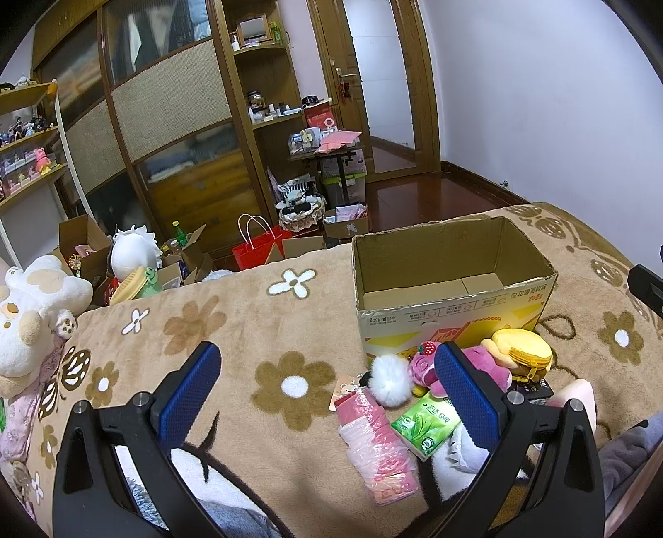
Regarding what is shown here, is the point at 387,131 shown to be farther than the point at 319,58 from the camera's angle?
Yes

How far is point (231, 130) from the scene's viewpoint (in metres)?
1.160

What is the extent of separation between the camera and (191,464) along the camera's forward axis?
0.210 meters

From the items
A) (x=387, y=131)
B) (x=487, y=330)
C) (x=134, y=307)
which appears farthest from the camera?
(x=387, y=131)

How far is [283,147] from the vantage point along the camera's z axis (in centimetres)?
139.4

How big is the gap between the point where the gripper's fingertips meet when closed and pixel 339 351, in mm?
221

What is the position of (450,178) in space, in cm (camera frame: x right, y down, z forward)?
(105.4, -79.9, 193.7)

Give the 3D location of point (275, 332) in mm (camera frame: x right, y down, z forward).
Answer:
(-82, 97, 383)

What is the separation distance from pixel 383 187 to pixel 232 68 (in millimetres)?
1439

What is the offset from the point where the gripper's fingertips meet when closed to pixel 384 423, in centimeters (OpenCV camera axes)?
(5.7, 12.2, 9.3)

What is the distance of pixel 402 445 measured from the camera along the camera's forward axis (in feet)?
0.664

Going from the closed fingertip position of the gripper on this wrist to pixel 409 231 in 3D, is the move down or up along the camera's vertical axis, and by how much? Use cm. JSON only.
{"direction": "up", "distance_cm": 8.9}

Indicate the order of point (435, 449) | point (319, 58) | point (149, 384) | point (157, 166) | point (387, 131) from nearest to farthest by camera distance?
point (435, 449), point (149, 384), point (157, 166), point (319, 58), point (387, 131)

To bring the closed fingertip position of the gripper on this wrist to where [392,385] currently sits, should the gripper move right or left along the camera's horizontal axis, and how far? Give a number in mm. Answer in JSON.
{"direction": "right", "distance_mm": 66}

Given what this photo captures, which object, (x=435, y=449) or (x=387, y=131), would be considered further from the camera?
(x=387, y=131)

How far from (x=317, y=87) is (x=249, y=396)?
1.886 meters

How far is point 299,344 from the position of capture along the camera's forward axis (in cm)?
36.0

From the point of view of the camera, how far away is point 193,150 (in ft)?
3.874

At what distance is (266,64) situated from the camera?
1.088m

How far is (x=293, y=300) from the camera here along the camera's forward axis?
1.436 ft

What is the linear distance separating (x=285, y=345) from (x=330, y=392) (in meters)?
0.106

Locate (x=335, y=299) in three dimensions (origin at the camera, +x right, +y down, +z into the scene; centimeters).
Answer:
(1.2, 4.8, 41.7)

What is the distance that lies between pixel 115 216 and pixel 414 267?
5.981 feet

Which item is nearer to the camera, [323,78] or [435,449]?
[435,449]

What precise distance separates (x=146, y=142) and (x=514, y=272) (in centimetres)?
157.2

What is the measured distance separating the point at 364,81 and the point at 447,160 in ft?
3.309

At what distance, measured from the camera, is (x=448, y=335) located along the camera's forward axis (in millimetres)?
256
